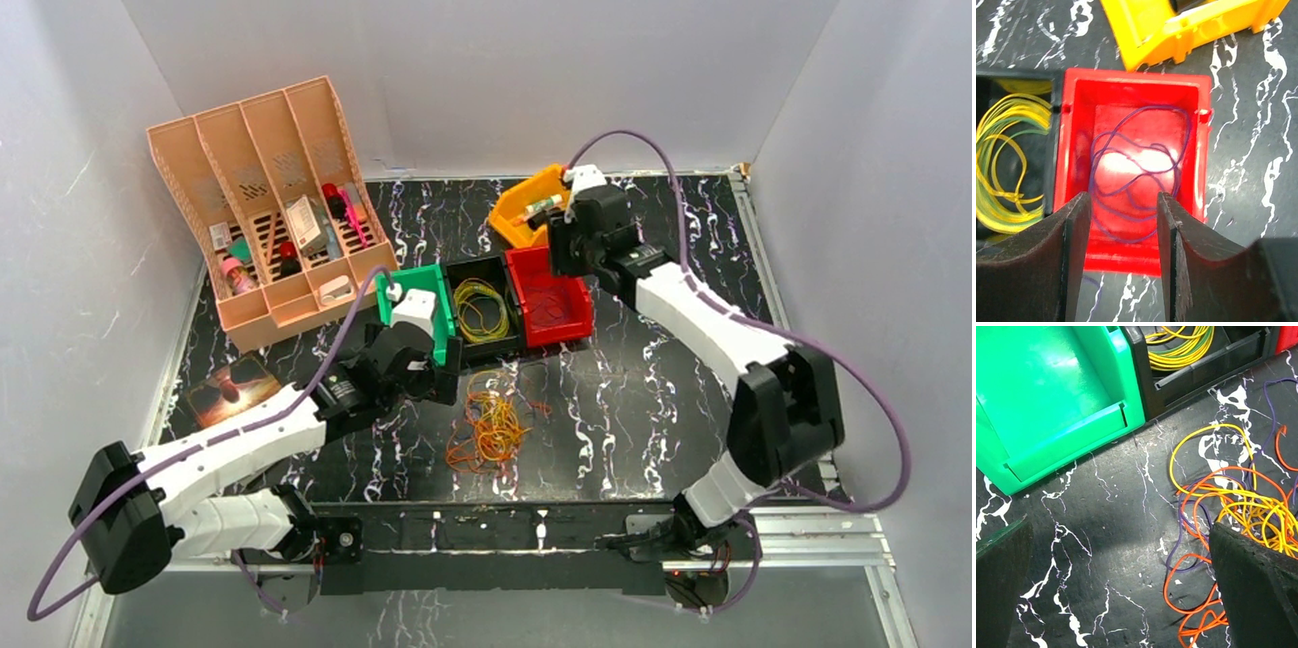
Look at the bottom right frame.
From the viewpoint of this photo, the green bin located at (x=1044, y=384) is 9.8 inches away.
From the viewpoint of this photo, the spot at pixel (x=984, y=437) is 8.0 inches away.
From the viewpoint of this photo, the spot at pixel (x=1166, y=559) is 10.4 inches away.
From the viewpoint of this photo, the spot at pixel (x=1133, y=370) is 7.7 inches away.
